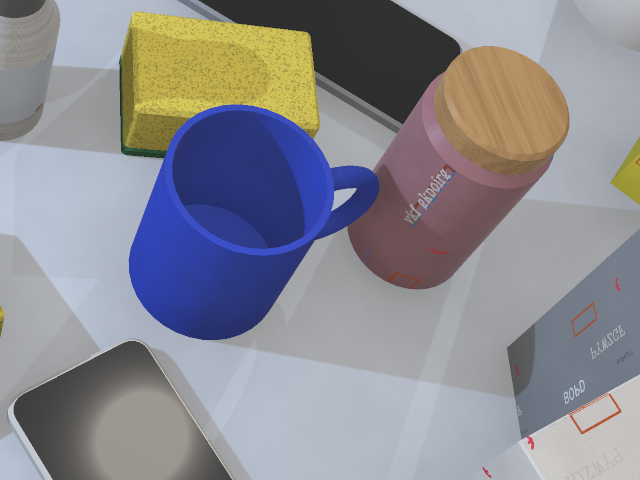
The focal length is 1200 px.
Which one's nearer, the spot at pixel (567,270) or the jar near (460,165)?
The jar near (460,165)
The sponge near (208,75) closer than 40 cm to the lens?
No
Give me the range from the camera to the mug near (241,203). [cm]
~56.4 cm
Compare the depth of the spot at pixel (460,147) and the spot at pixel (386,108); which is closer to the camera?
The spot at pixel (460,147)
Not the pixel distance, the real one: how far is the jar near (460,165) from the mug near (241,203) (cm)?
~11.8 cm
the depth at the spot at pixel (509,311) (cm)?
~60.0 cm
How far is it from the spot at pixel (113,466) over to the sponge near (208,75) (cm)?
~18.7 cm
